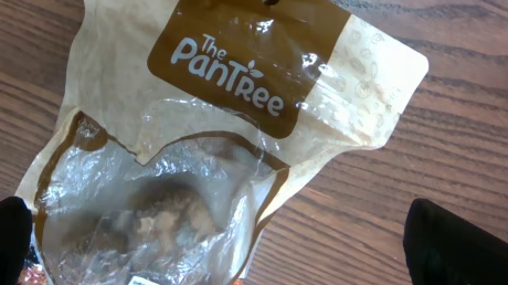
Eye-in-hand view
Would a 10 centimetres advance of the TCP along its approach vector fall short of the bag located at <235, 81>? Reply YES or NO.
NO.
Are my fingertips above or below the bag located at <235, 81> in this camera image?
Below.
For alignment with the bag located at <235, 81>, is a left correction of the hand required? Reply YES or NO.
NO.
